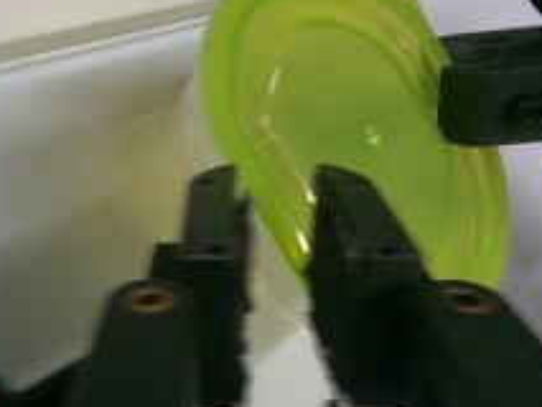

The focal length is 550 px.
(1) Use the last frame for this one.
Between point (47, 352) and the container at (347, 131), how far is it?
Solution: 101 mm
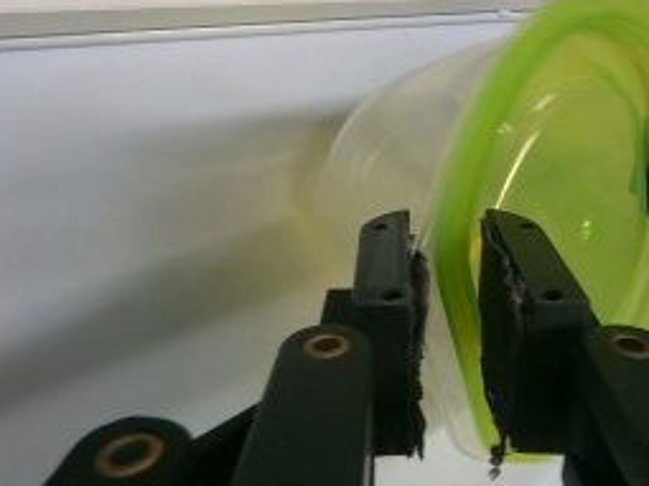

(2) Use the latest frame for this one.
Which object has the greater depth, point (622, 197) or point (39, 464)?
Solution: point (622, 197)
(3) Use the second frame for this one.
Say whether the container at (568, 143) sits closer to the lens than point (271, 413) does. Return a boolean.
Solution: false
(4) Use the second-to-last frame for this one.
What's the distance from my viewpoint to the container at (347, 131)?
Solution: 160 mm
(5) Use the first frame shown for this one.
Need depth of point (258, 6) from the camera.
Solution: 143 mm
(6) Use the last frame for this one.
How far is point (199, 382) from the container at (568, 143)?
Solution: 108 mm
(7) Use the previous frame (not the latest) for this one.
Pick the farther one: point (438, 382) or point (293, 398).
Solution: point (293, 398)
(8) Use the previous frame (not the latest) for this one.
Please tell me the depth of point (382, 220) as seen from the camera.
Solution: 93 mm
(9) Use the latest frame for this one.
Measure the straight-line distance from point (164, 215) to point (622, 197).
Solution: 123 mm
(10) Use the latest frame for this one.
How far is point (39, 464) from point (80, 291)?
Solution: 37 mm
